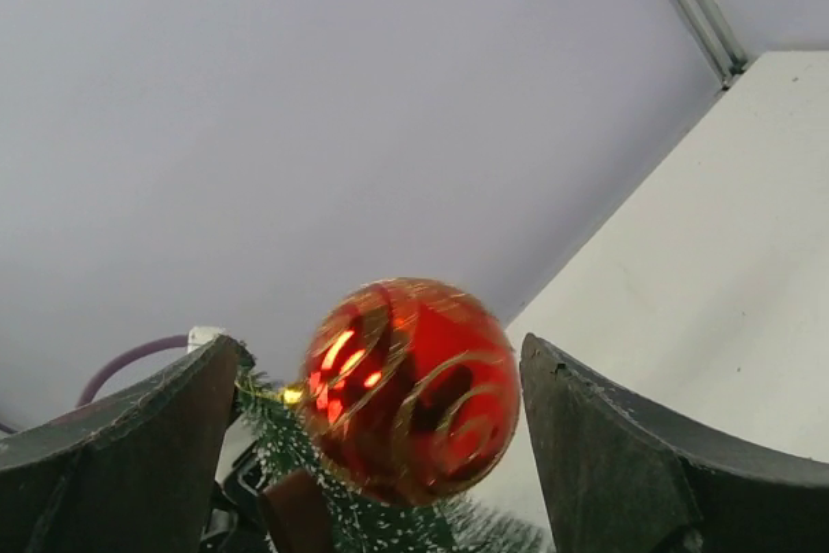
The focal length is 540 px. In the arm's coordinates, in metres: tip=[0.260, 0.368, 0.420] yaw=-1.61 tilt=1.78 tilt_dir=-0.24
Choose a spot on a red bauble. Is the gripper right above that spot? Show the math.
Red bauble: pixel (410, 378)
Spot straight below the gripper: below the image
Offset right in the image ≈ 0.002 m
Offset up in the image ≈ -0.006 m (as if seen from straight overhead; perspective puts the point's pixel above the landing spot)
Image right, in the arm's axes = (cos(yaw), sin(yaw)) = (cos(-1.61), sin(-1.61)) = (-0.039, -0.999)
Image up, in the arm's axes = (-sin(yaw), cos(yaw)) = (0.999, -0.039)
Move = offset right * image right + offset up * image up = 0.002 * (-0.039, -0.999) + (-0.006) * (0.999, -0.039) = (-0.006, -0.002) m
New position = tip + move = (0.260, 0.368) + (-0.006, -0.002) = (0.254, 0.366) m
Length of the move = sqrt((-0.006)^2 + (-0.002)^2) = 0.006 m
Lined up (within 0.02 m)? 0.006 < 0.02, so yes
